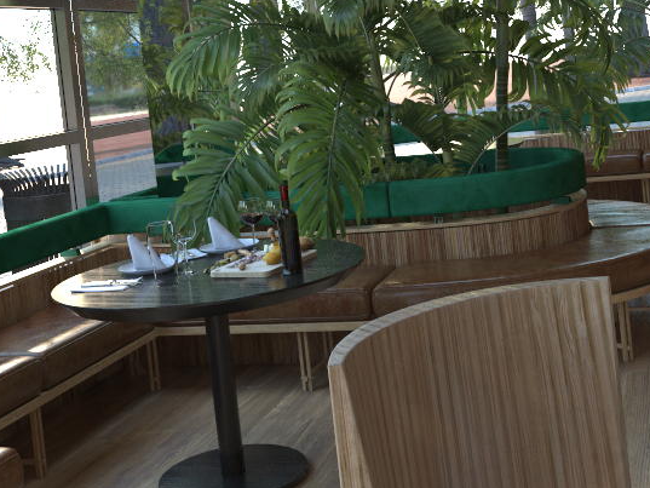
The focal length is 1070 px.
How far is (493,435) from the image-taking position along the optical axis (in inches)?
55.0

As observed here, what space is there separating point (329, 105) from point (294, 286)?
1.84 meters

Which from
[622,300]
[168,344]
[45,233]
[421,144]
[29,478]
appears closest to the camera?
[29,478]

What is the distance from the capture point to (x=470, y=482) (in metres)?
1.38

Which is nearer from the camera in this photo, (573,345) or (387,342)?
(387,342)

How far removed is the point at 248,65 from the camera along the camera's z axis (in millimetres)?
5208

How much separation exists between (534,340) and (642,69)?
7.81 m

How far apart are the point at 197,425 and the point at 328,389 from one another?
0.62 metres

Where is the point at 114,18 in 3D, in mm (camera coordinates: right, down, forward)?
(-1085, -1151, 5430)

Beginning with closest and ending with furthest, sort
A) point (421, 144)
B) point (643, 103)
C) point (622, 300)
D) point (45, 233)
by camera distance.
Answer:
point (622, 300) < point (45, 233) < point (421, 144) < point (643, 103)

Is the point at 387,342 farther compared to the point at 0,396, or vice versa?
the point at 0,396

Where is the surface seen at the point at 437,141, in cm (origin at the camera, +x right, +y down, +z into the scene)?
(58, -53, 551)

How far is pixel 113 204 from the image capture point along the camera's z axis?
5.50 m

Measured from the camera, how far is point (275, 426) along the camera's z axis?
4477mm

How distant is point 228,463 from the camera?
12.9ft

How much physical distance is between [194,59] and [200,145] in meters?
0.79

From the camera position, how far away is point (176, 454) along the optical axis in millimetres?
4296

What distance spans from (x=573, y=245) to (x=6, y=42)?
2.84 m

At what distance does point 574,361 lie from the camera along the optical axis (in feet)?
4.64

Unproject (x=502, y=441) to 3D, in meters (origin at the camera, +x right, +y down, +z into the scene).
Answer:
(0.23, 0.25, 1.40)

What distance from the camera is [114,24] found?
544 centimetres

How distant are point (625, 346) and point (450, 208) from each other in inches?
38.0

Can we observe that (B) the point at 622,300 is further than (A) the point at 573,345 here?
Yes
